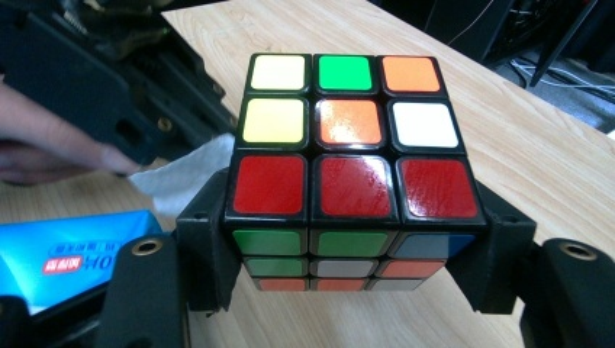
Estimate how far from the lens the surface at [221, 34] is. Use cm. About 36.3 centimetres from the camera.
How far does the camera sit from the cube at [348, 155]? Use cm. Roughly 7.6 centimetres.
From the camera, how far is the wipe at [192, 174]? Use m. Maybe 0.129 metres.
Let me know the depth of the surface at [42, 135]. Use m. The camera is 0.113 metres from the surface at [42, 135].
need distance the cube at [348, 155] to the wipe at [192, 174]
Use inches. Around 3.1 inches, point to point.
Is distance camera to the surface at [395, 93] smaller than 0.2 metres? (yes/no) yes
